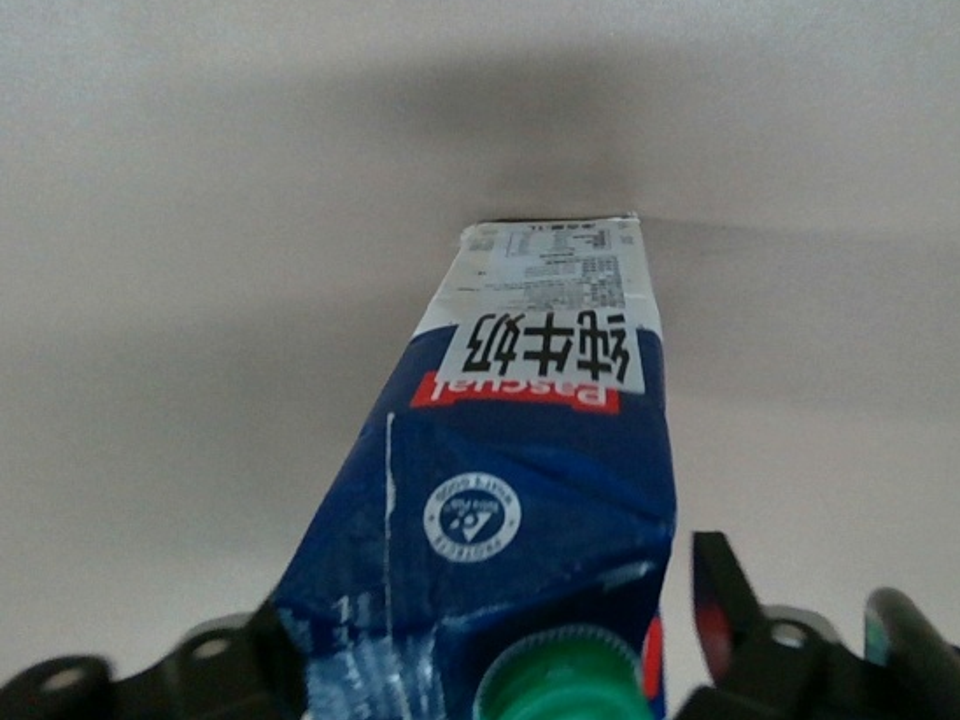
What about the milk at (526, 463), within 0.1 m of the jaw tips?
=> Yes
